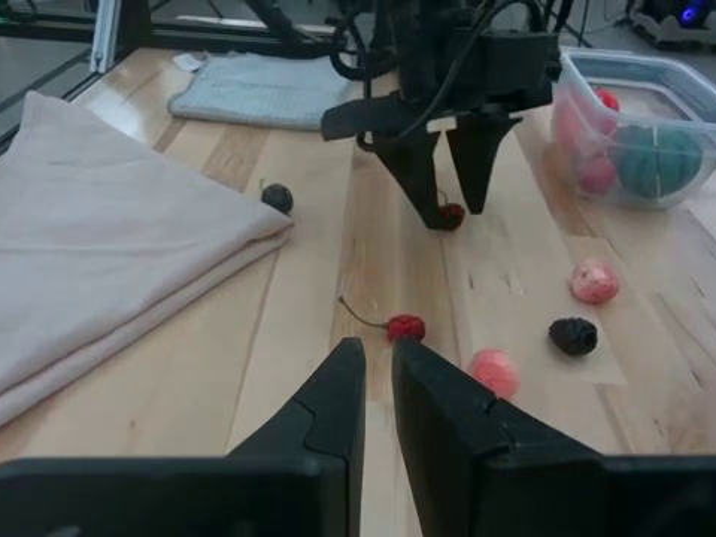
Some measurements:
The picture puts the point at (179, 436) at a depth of 23.0cm.
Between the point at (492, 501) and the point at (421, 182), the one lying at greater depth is the point at (421, 182).
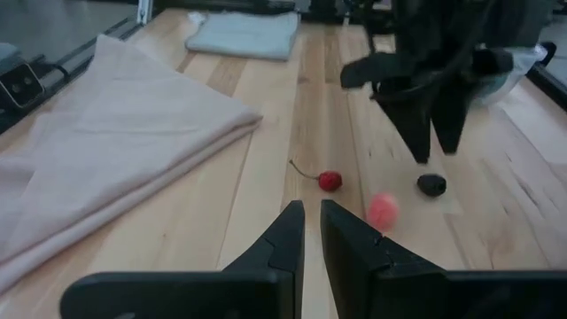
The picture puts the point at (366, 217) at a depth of 26.0cm.
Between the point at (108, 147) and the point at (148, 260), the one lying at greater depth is the point at (108, 147).
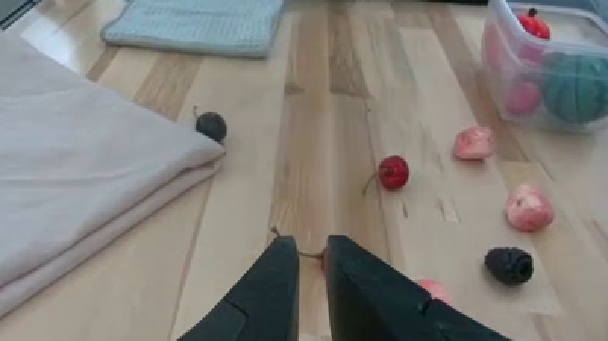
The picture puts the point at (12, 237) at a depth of 27.4cm.
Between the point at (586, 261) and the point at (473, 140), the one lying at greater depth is the point at (473, 140).
